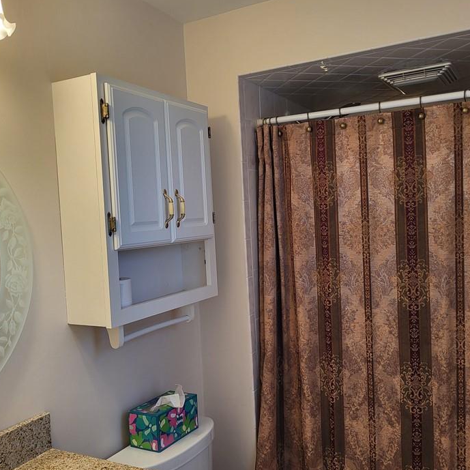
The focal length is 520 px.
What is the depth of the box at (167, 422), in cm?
177.8
